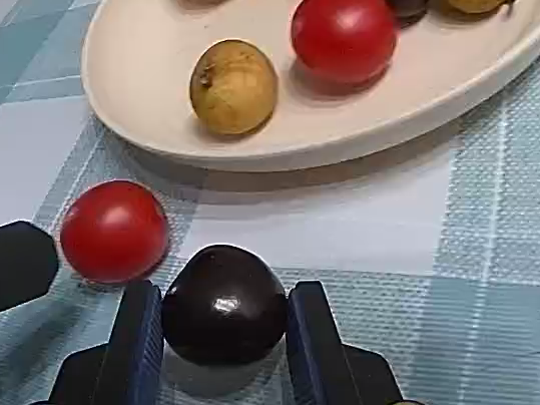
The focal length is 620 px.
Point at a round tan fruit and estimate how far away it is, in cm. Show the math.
Position in the image: (233, 78)
Opposite edges: (189, 88), (277, 88)
Apparent span = 277 − 189 = 88 px
True span ≈ 2.4 cm
Distance from the camera = focal length × true span ÷ apparent span = 620 × 2.4 ÷ 88 = 16.9 cm
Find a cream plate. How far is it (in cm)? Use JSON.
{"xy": [150, 28], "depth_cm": 23.1}
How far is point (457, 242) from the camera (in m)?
0.130
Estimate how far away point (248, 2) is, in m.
0.222
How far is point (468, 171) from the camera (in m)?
0.140
